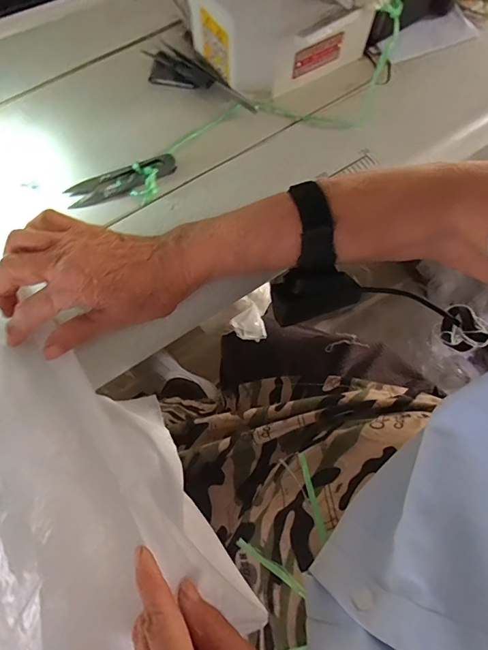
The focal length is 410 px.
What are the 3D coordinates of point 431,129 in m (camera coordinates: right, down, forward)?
(0.184, -0.192, 0.404)

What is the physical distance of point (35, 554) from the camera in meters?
0.21

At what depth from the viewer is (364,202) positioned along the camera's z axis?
0.924 ft

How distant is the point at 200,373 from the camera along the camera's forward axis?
0.90 meters

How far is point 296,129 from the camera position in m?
0.39

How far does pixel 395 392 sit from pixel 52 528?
350mm

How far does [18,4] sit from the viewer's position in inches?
8.78

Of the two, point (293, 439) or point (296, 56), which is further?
point (293, 439)

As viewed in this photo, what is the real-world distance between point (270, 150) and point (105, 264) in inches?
7.66

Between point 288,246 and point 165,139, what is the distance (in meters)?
0.19

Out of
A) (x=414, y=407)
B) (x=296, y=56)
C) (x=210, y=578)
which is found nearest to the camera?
(x=210, y=578)

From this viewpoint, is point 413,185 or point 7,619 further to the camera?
point 413,185

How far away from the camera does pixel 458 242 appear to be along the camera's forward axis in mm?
282

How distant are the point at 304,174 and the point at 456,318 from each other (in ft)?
0.60

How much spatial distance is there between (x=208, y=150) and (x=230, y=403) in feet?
1.22

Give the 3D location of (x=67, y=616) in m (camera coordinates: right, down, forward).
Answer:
(-0.089, 0.147, 0.207)

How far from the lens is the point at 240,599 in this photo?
27.7 centimetres

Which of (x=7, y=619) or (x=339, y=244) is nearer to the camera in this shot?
(x=7, y=619)

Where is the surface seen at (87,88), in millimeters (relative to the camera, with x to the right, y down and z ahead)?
(-153, -230, 401)

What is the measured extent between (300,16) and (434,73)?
162mm

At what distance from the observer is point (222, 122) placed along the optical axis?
15.17 inches

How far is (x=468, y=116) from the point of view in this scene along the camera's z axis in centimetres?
39.6

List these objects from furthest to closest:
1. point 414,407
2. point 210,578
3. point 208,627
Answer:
point 414,407 → point 210,578 → point 208,627
